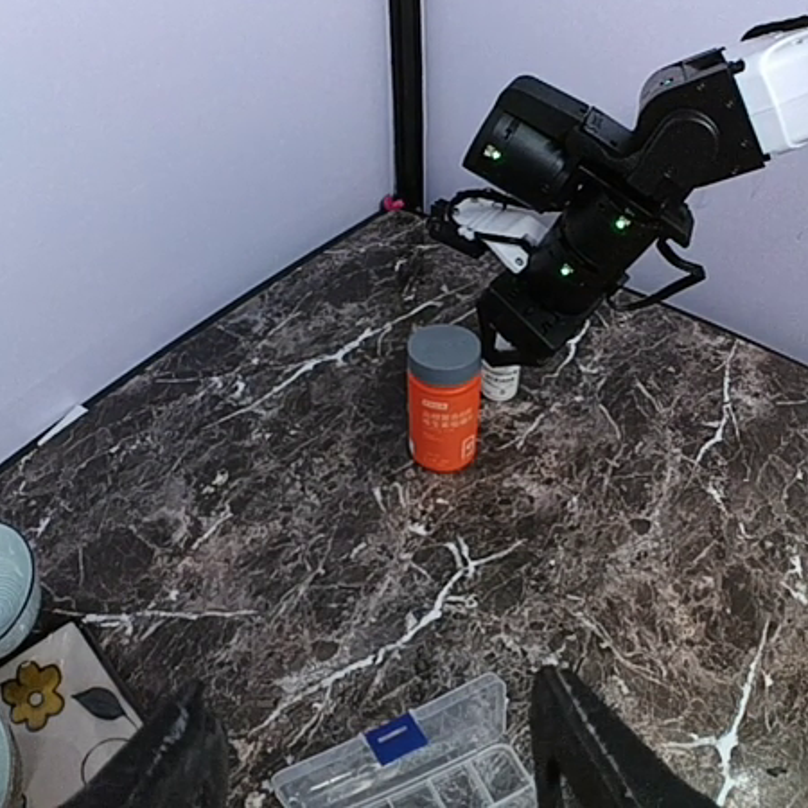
After exchanging the positions of the orange bottle at (442, 351) and the blue latch, would the camera see the blue latch as the more distant of the two?
Yes.
When rendering a z-buffer whose values increase with distance from the camera, which has the smaller value, the orange bottle at (442, 351) or the blue latch?
The blue latch.
A scanner reads this picture one horizontal line at a time, beginning with the bottom line. Which of the blue latch or the orange bottle at (442, 351) does it reach first?
The blue latch.
